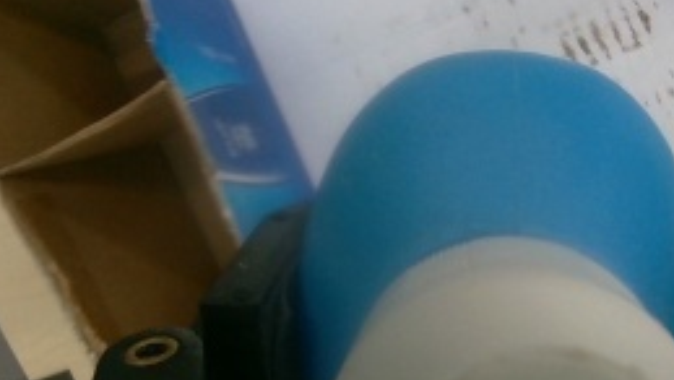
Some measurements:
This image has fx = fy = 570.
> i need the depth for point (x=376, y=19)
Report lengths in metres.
Close to 0.401 metres.
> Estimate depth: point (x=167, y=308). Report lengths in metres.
Depth: 0.360 metres.
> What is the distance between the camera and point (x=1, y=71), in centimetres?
That's 31.6 centimetres.
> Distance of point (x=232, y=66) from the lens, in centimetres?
About 35.4 centimetres.
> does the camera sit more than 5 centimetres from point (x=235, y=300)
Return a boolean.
True
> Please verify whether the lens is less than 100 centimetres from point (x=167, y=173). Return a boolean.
True
